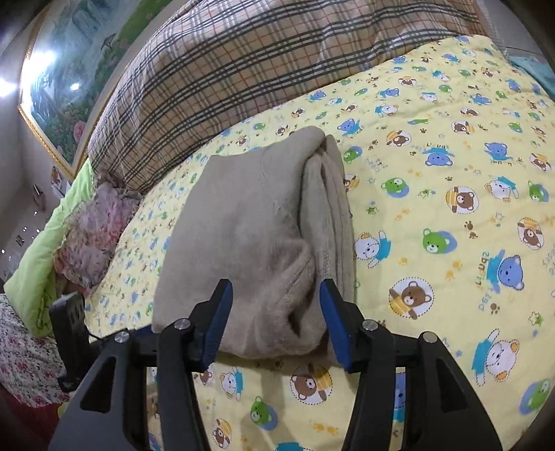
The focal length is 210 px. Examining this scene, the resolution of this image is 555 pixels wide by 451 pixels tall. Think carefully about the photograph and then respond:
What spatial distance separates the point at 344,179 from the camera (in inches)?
9.11

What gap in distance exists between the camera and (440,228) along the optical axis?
13.0cm

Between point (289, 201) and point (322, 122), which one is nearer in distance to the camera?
point (289, 201)

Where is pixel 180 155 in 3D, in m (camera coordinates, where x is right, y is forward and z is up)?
(-0.284, 0.571, 0.222)

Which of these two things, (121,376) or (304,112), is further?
(304,112)

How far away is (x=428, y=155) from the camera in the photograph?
173 millimetres

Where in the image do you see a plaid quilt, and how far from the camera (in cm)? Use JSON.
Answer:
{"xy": [225, 70], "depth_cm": 37.6}

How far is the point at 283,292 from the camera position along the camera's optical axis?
0.131m

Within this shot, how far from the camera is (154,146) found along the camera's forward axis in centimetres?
54.3

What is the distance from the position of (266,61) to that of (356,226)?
0.410 m

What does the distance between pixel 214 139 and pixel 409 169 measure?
18.09 inches

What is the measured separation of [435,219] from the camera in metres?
0.137

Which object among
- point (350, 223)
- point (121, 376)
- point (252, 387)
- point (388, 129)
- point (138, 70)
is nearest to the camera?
point (121, 376)

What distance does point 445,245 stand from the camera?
0.120 metres

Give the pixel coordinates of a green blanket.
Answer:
[41,250]

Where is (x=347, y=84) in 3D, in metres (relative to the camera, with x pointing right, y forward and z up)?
(0.144, 0.339, 0.290)

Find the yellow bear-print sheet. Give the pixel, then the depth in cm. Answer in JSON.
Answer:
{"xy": [451, 207], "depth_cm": 13.2}

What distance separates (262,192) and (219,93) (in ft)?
1.301

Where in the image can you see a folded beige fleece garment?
[250,225]

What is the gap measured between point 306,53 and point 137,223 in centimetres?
65.5

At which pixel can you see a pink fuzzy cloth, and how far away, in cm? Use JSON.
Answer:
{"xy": [93, 228], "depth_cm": 57.4}

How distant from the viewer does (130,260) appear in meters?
0.490
